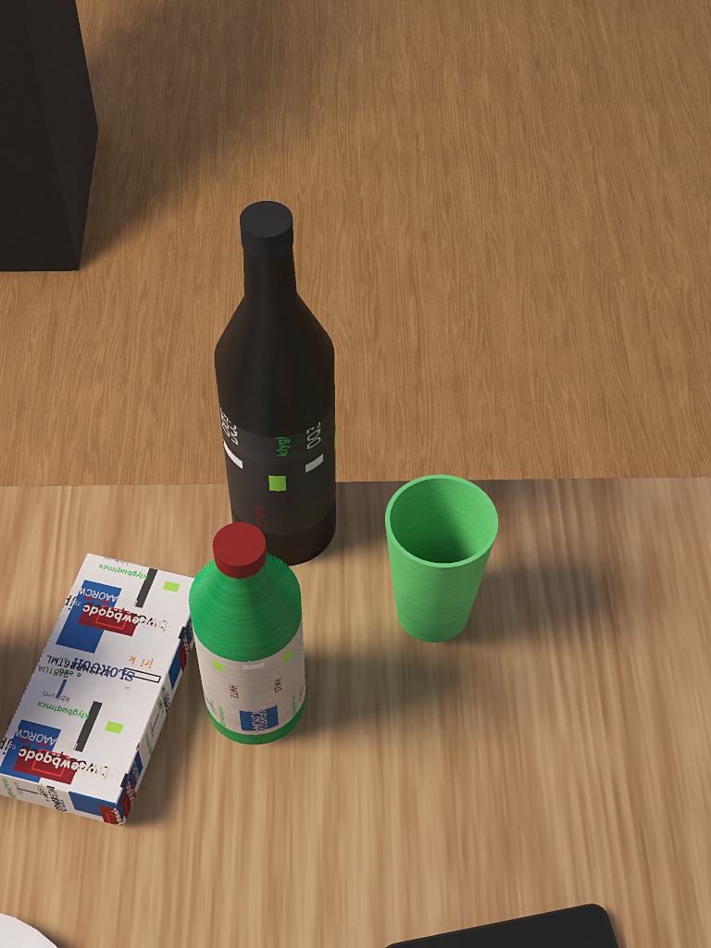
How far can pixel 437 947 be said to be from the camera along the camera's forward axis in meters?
0.826

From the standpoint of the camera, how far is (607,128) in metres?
2.307

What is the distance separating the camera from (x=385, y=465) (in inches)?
74.05

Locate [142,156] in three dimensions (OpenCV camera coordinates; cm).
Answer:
(-34.8, -51.8, 225.6)

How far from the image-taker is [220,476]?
186.8 cm

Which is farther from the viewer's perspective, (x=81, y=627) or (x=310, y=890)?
(x=81, y=627)

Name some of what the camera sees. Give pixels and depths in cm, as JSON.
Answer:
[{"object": "box", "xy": [100, 692], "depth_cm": 89.5}, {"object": "cup", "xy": [441, 536], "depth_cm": 94.9}]

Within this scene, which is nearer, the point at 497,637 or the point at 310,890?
the point at 310,890

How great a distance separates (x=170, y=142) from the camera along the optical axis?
89.69 inches

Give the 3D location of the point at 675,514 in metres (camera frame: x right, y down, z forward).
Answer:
(0.238, 0.030, 1.027)

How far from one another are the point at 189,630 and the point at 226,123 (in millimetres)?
1538

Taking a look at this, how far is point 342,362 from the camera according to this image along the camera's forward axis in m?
1.992

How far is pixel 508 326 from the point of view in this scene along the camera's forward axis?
6.681ft

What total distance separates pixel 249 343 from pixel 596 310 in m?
1.305

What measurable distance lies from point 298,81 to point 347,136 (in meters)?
0.166

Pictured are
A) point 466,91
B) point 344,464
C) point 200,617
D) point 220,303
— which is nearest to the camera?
point 200,617

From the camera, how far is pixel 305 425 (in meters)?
0.876

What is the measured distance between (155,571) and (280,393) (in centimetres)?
18.2
